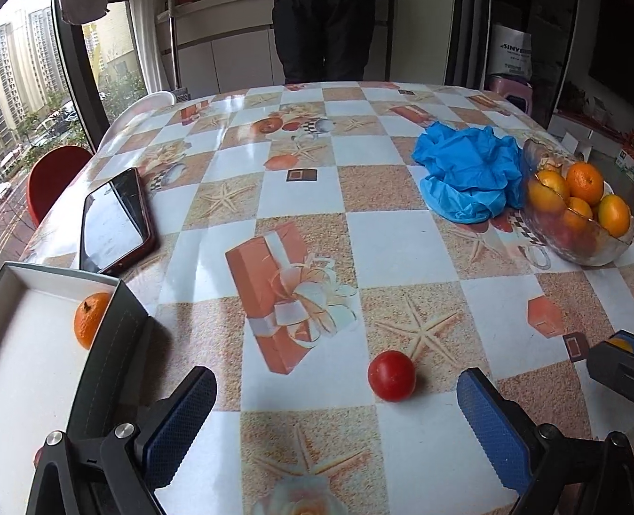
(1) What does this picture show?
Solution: A robot gripper reaches over a table with a checkered cloth, where various household items and food are laid out near a window.
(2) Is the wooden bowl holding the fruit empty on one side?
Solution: The bowl is clear, not wooden.
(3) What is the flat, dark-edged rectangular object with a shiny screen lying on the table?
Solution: It is a phone.
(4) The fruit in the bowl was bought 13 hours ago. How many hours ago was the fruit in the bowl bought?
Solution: It was bought 13 hours ago.
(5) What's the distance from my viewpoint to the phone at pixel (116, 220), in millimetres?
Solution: 214 millimetres
